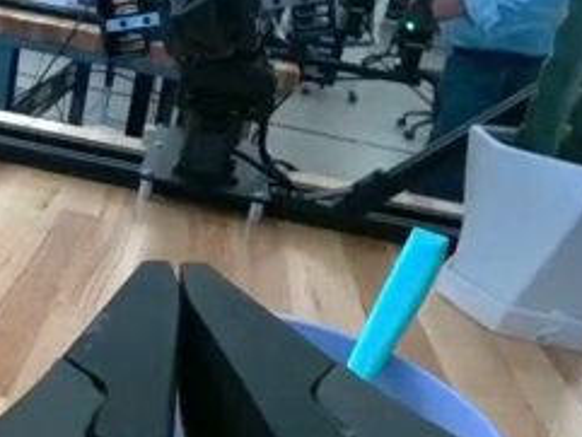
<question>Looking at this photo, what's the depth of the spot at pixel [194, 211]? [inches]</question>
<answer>28.4</answer>
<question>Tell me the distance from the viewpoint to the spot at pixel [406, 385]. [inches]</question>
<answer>14.6</answer>
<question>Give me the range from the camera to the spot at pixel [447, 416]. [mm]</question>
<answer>355</answer>
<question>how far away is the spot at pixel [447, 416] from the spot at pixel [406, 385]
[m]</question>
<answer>0.023</answer>
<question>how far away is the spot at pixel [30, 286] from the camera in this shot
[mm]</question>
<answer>491</answer>
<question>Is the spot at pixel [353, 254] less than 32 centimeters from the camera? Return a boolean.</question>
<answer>false</answer>
